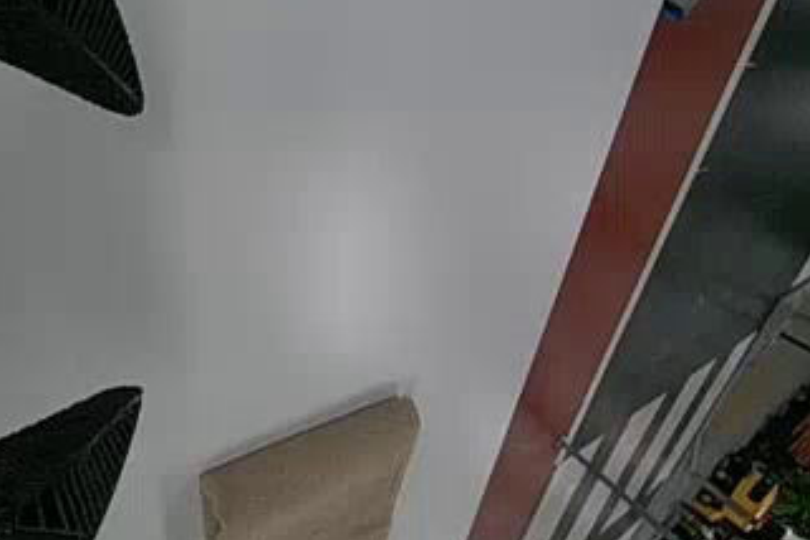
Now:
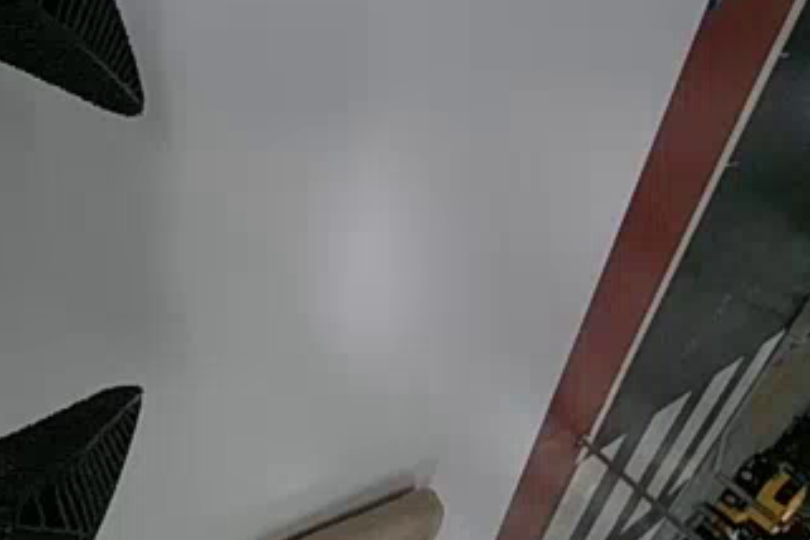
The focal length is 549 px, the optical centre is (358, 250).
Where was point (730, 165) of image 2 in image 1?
[701, 170]
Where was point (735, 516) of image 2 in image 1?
[711, 514]
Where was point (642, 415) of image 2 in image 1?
[620, 415]
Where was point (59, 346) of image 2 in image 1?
[33, 340]
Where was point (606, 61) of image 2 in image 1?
[562, 69]
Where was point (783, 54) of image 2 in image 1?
[749, 64]
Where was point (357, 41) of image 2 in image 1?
[320, 49]
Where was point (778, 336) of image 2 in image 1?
[750, 338]
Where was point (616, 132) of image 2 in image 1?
[575, 137]
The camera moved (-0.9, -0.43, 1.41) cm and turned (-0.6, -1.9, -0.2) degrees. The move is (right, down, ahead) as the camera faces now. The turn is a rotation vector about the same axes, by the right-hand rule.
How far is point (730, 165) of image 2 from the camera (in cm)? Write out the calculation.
Match in image 1: (701, 170)
Lens distortion: small
With the camera's turn undone = (701, 170) rotated by (0.6, 1.9, 0.2) degrees = (728, 164)
Shift in x = 728 - 730 = -2 px, too small to triangulate
Estimated depth ≈ 259.5 cm
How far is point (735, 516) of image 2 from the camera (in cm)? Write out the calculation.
Match in image 1: (711, 514)
Lens distortion: small
With the camera's turn undone = (711, 514) rotated by (0.6, 1.9, 0.2) degrees = (734, 514)
Shift in y = 514 - 516 = -2 px, too small to triangulate
Estimated depth ≈ 670.0 cm
